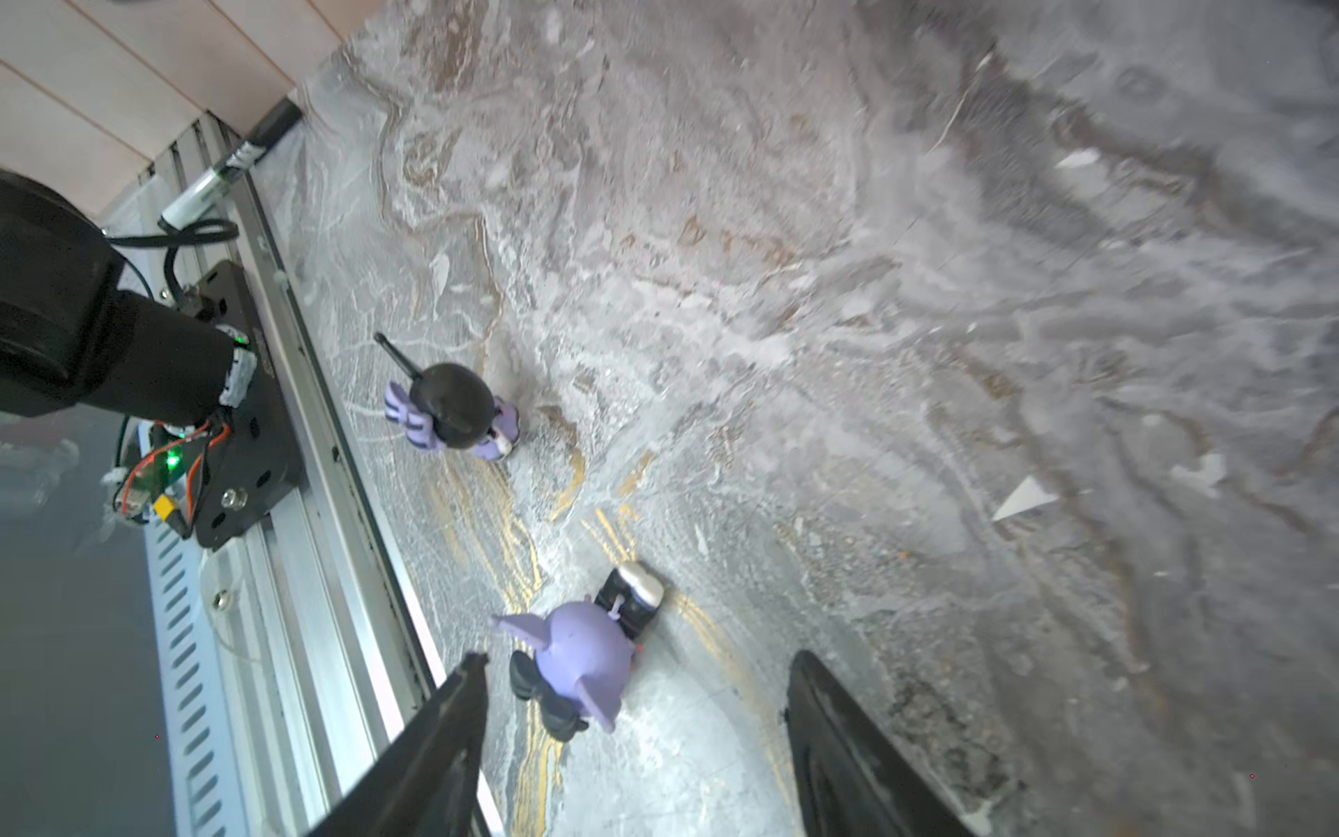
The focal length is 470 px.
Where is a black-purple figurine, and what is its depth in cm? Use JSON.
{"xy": [448, 411], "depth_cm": 18.3}
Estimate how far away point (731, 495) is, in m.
0.191
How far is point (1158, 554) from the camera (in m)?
0.145
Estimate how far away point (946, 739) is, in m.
0.148
